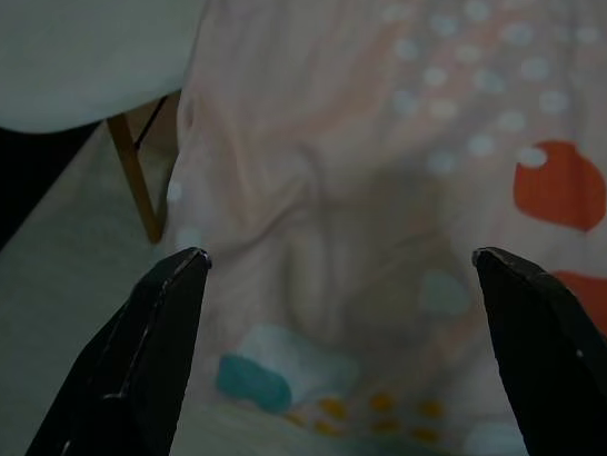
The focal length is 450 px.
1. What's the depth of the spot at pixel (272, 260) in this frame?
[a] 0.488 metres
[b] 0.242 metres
b
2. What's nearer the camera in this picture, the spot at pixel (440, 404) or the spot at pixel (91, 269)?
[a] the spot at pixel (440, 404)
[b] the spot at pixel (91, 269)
a
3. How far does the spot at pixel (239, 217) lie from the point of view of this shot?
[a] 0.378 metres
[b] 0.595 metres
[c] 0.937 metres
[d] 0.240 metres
d
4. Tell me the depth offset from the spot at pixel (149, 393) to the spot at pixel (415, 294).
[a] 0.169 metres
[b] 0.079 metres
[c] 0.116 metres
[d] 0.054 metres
a
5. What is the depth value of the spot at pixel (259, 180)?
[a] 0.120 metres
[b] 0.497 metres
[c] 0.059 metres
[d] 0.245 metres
d
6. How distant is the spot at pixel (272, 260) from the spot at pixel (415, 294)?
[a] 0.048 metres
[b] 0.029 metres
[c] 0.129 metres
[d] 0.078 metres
d
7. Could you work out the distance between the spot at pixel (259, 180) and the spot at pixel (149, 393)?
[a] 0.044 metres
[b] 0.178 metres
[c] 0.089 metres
b
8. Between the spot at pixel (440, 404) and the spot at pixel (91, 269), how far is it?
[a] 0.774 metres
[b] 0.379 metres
a
